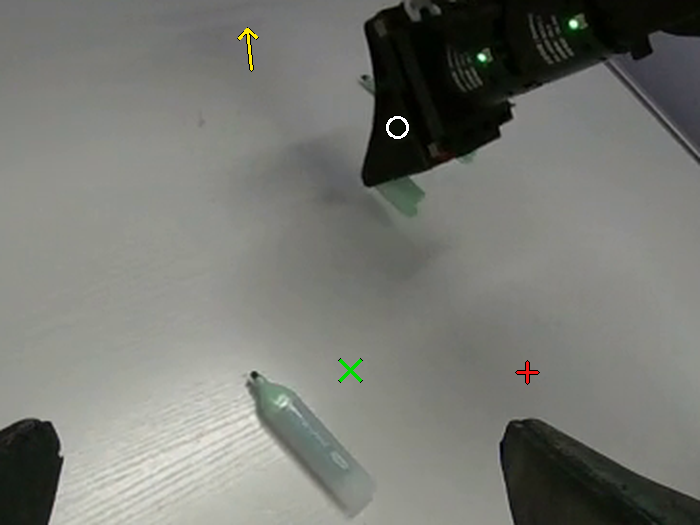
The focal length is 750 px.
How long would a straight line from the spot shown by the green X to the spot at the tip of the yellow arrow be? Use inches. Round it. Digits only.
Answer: 12
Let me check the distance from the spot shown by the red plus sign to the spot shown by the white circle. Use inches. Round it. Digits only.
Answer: 8
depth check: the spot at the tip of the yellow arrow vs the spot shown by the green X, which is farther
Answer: spot at the tip of the yellow arrow
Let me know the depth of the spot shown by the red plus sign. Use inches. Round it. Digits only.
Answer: 21
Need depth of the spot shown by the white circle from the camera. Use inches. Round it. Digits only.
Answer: 20
